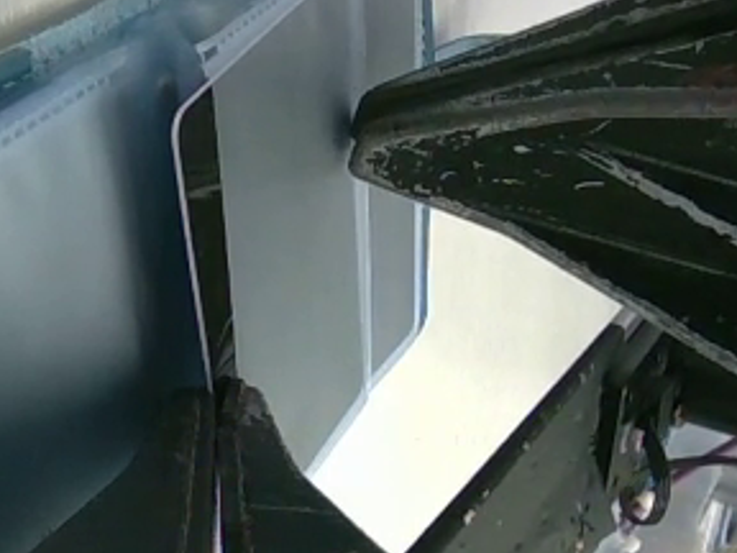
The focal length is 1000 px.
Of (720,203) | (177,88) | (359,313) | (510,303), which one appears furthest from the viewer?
(510,303)

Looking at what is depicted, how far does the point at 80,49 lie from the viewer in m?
0.116

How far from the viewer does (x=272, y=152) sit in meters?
0.147

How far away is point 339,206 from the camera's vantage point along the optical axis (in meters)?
0.172

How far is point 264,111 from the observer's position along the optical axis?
143mm

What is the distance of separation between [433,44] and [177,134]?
0.086 meters

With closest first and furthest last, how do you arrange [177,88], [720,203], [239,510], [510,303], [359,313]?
[239,510]
[177,88]
[720,203]
[359,313]
[510,303]

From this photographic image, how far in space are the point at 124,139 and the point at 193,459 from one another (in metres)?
0.040

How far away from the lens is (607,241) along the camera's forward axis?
16.9cm

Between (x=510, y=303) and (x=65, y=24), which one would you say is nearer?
(x=65, y=24)

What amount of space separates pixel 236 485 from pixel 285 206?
0.062 m

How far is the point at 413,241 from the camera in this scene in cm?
20.8

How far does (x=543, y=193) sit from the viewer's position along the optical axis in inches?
6.37

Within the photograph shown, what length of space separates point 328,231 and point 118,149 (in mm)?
57

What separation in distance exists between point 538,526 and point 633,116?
0.270m

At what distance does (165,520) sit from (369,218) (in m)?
0.103

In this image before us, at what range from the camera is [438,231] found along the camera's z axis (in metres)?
0.237

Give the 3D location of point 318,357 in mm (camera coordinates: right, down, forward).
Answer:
(-9, 14, 180)

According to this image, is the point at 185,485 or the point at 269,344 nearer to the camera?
the point at 185,485

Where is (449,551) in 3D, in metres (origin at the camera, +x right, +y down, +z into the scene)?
(0.023, 0.081, 0.302)

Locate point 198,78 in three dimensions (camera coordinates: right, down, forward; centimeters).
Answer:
(-2.2, -2.5, 12.5)

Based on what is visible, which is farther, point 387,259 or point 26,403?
point 387,259

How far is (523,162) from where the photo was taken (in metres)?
0.157
